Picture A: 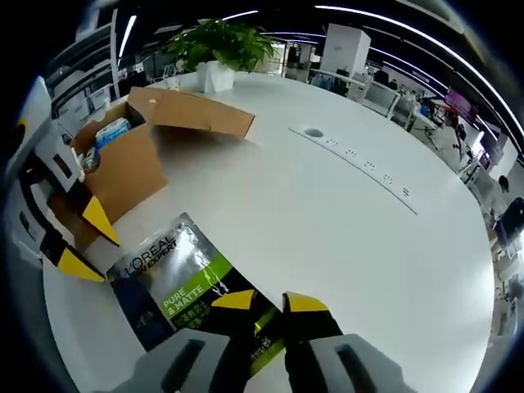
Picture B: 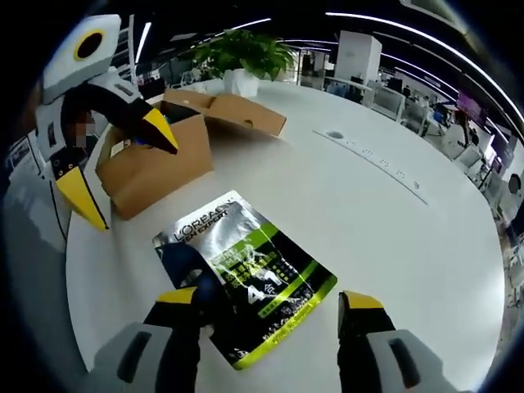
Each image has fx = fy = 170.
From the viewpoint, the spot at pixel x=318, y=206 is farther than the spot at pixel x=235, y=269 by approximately two inches.
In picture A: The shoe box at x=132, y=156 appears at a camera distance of five inches.
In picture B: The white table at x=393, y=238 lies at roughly seven inches from the camera.
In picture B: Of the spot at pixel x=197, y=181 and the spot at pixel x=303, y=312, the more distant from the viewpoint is the spot at pixel x=197, y=181.
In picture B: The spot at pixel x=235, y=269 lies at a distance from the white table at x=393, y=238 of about seven inches.
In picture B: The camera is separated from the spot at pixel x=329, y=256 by six inches.
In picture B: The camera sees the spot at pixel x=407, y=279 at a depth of five inches.
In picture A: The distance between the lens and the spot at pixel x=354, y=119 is seventeen inches.
